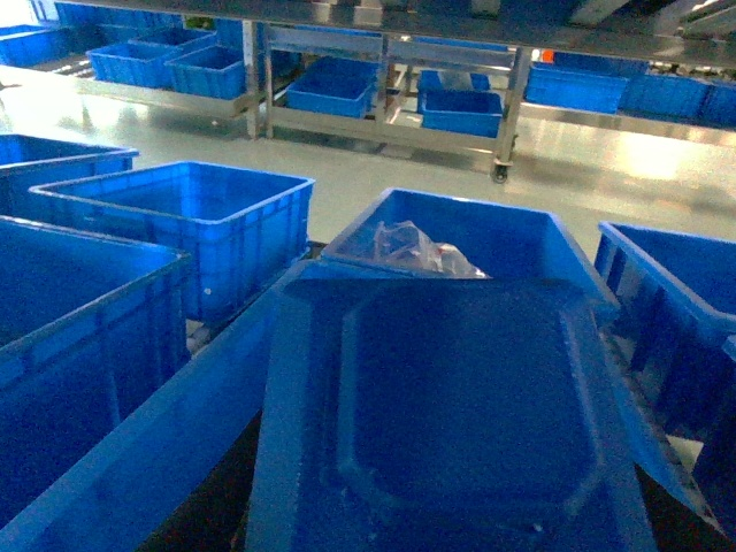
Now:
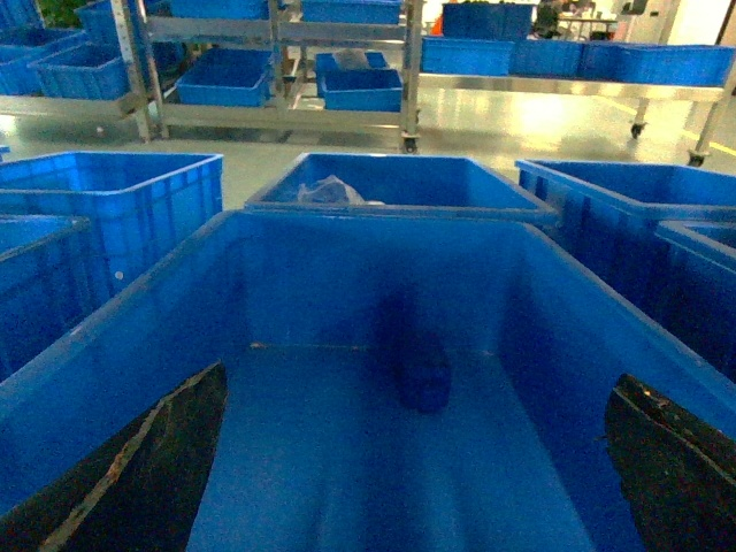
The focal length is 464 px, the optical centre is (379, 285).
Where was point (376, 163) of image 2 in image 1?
[457, 206]
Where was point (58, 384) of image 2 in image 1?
[146, 439]
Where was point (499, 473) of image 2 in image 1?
out of view
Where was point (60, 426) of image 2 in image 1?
[142, 471]
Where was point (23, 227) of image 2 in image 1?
[139, 251]
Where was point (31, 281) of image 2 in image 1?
[138, 307]
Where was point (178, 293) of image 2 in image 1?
[250, 347]
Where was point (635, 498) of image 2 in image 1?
on the gripper
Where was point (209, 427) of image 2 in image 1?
on the gripper
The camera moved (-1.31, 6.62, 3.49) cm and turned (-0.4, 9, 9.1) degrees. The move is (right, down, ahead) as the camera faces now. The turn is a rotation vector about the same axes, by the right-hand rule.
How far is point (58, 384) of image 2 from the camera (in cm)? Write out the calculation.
Match in image 1: (146, 439)
Lens distortion: small
Corrected for the turn = (146, 439) rotated by (0.4, -9, -9.1) degrees = (78, 494)
Disparity in y = 494 - 384 = 110 px
Pixels from centre = 494 - 285 = 209 px
Depth = (focal length * move down - pixels from centre * move ahead) / disparity = (464 * 6.62 - 209 * 3.49) / 110 = (3071.68 - 729.41) / 110 = 2342.27 / 110 = 21.3 cm
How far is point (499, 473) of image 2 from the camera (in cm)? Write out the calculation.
Match in image 1: out of view, so can't triangulate
Estimated depth ≈ 37.0 cm
